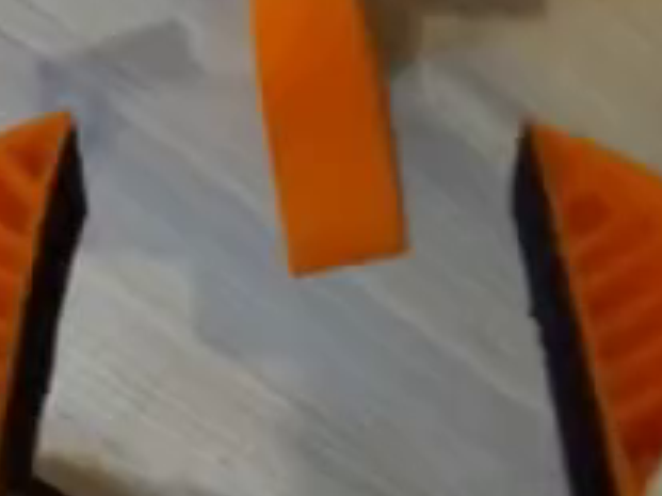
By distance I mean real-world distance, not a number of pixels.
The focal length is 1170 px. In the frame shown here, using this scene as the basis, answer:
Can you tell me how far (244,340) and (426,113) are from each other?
0.248 feet

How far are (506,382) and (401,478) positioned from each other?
1.55 inches

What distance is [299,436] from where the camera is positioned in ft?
1.030

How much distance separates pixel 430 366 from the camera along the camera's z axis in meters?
0.305

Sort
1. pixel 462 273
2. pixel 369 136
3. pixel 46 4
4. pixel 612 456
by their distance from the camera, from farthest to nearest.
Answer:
pixel 462 273, pixel 46 4, pixel 369 136, pixel 612 456

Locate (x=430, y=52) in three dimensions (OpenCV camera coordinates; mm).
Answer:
(23, -45, 268)

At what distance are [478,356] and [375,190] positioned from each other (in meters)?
0.124

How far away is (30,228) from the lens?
0.179 metres

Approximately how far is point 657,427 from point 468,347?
0.148 metres

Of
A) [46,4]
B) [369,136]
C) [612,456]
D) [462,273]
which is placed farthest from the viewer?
[462,273]

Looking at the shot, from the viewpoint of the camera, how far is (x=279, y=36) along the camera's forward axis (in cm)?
20.3

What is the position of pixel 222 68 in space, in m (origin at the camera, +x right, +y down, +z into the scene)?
(-0.025, -0.042, 0.270)

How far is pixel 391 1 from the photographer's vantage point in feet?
0.864

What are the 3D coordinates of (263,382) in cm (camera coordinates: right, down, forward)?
(-1.8, 3.4, 30.7)

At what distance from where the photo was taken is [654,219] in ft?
0.578

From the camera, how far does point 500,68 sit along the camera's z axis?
270 mm

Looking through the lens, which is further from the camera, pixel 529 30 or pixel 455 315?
pixel 455 315

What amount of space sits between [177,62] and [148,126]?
18 millimetres

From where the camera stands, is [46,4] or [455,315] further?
[455,315]

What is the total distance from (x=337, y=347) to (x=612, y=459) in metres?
0.155

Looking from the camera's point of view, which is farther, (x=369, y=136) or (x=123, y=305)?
(x=123, y=305)

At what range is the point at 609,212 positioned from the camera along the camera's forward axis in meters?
0.177

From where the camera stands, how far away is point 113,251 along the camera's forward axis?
29.0 cm
